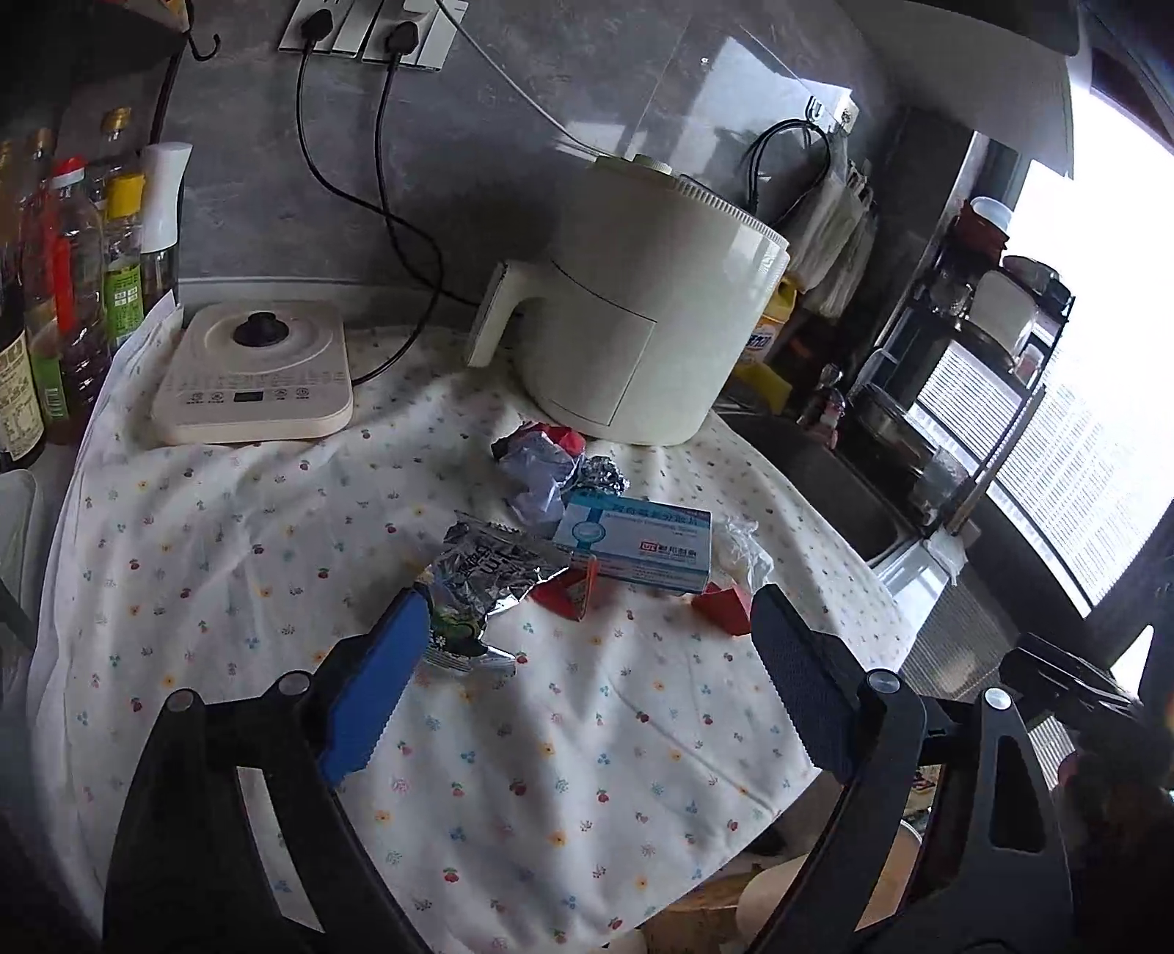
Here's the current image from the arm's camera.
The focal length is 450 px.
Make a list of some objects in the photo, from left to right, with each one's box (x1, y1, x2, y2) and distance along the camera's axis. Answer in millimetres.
crumpled silver foil wrapper: [419, 512, 569, 674], 238 mm
white air fryer: [467, 156, 789, 445], 343 mm
crumpled clear plastic bag: [498, 430, 579, 536], 310 mm
red paper scrap: [530, 556, 599, 622], 275 mm
blue and white box: [553, 491, 711, 593], 288 mm
crumpled silver foil wrapper: [564, 455, 630, 497], 331 mm
red paper scrap: [691, 582, 752, 636], 292 mm
crumpled clear plastic bag: [712, 517, 773, 595], 341 mm
metal sink: [721, 412, 911, 567], 662 mm
yellow detergent bottle: [737, 279, 797, 365], 693 mm

